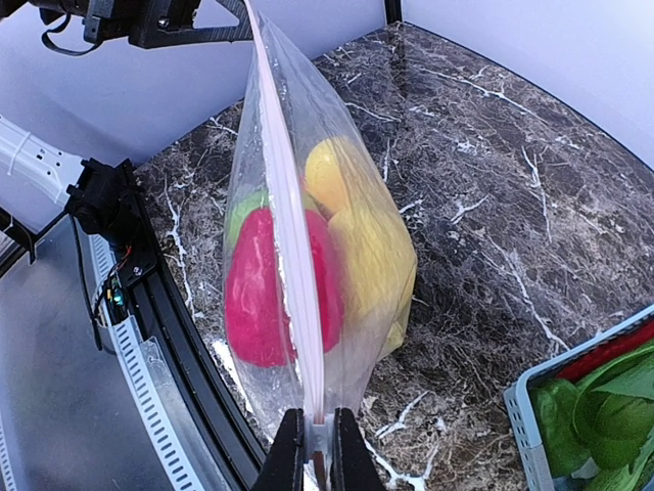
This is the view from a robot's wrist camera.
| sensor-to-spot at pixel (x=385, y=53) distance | 65cm |
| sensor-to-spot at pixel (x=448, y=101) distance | 54cm |
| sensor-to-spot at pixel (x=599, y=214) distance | 38cm |
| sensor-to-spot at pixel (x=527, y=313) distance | 35cm |
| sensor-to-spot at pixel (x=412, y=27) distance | 69cm |
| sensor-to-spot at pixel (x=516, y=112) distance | 50cm |
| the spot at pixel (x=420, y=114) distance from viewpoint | 53cm |
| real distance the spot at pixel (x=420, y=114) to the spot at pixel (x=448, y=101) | 6cm |
